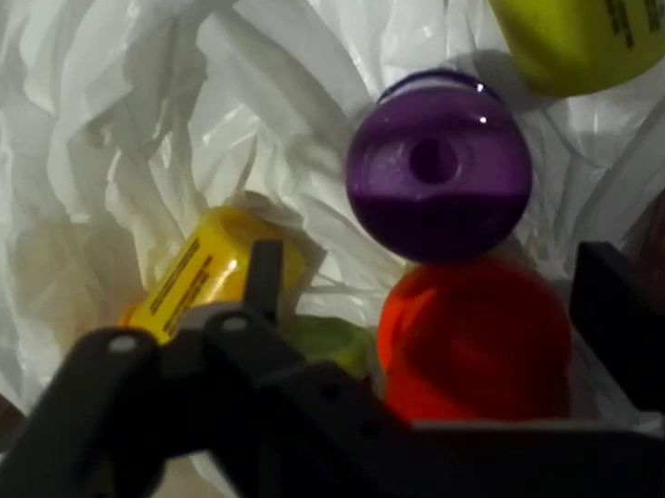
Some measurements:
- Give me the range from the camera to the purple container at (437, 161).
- 16.5 centimetres
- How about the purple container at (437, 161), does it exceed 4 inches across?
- no
